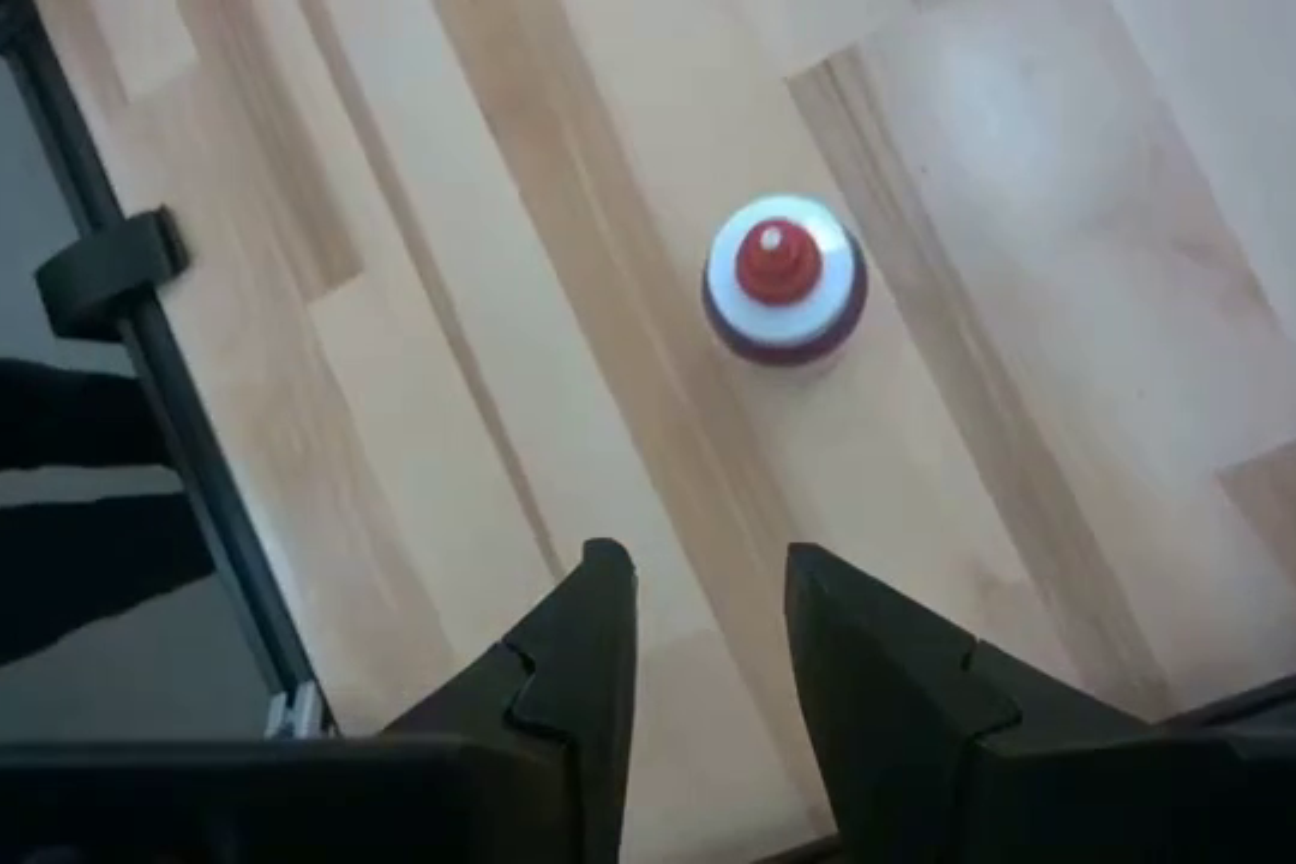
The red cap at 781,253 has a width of 1.5 cm.
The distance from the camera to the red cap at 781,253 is 14.1 cm.
